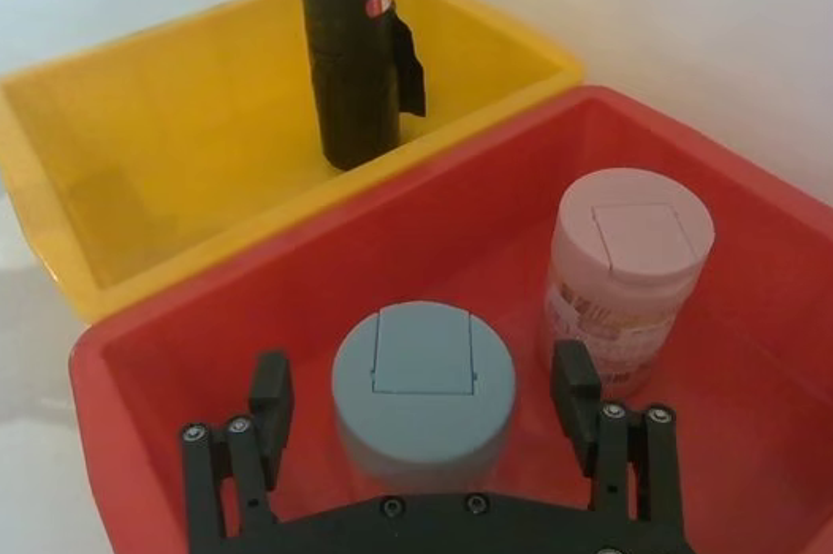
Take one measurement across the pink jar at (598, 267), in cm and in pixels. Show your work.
Physical size ≈ 4.5 cm
Endpoints: (553, 244), (680, 308)
Size in the image = √((680 - 553)² + (308 - 244)²) = 142 px
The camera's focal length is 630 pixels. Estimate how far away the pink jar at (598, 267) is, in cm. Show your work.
Distance from the camera = focal length × physical size / size in the image = 630 × 4.5 / 142 = 20.0 cm
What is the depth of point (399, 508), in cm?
11.3
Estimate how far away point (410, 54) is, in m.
0.31
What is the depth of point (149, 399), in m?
0.21
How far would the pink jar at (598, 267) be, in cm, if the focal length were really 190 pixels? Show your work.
Distance from the camera = focal length × physical size / size in the image = 190 × 4.5 / 142 = 6.0 cm
